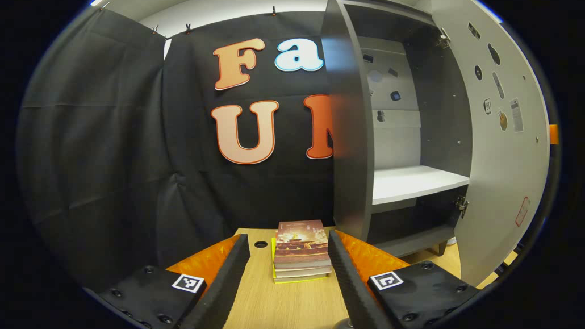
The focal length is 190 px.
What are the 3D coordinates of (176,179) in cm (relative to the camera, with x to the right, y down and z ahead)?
(-60.9, 9.8, 81.4)

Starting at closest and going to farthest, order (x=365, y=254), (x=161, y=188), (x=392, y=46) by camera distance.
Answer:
(x=365, y=254) < (x=392, y=46) < (x=161, y=188)

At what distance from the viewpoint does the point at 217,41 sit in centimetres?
74.6

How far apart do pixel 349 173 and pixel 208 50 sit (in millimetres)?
1016

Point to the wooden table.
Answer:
(286, 310)

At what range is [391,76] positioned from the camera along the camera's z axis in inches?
23.16

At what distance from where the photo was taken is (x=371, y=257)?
98mm

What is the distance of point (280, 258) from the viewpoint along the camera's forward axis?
18.62 inches

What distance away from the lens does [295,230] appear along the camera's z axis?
0.643 m

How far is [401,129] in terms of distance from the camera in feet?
2.046

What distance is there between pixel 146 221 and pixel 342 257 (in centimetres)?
90.1

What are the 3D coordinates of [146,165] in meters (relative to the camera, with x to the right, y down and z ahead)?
(-0.683, 0.016, 0.649)

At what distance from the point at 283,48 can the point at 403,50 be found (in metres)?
0.606

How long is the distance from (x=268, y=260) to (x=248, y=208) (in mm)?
354

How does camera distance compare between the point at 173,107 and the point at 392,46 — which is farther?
the point at 173,107

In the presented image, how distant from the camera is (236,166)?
2.819ft

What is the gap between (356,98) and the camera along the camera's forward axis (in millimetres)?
352

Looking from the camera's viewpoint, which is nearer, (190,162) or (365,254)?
(365,254)
